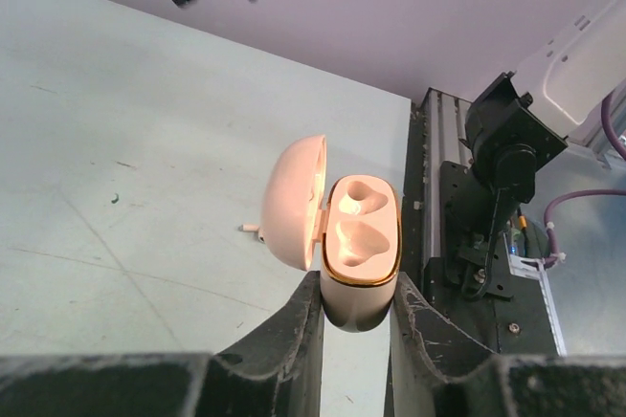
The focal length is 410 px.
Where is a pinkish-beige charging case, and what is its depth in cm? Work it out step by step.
Location: (352, 227)
Opposite edges: (279, 158), (393, 292)
Apparent size = sqrt((393 - 279)^2 + (292 - 158)^2) = 176 px
Actual size: about 4.8 cm
Depth = focal length * actual size / apparent size = 410 * 4.8 / 176 = 11.2 cm
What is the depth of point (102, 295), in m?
0.286
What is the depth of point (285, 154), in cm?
11.5
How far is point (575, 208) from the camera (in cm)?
54.8
